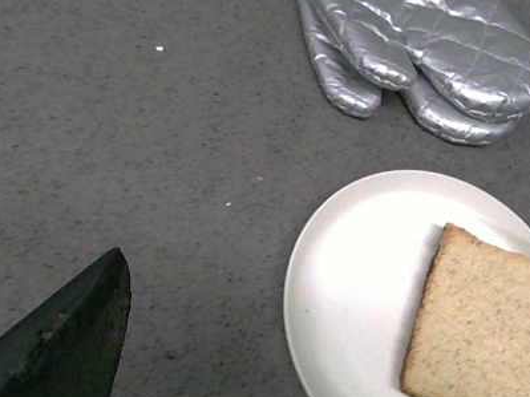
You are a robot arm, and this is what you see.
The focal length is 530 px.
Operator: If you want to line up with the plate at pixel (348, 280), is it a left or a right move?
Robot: It's right for the plate at pixel (348, 280).
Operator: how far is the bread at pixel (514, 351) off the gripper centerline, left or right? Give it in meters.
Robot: 0.118 meters to the right, roughly.
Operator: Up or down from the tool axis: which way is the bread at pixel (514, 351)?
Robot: It's down.
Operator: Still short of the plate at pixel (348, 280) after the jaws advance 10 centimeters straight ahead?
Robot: Yes.
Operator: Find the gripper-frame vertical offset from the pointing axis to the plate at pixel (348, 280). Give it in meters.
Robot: Shift 0.157 meters down.
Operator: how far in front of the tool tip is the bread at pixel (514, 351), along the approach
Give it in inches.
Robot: Estimated 5.2 inches.
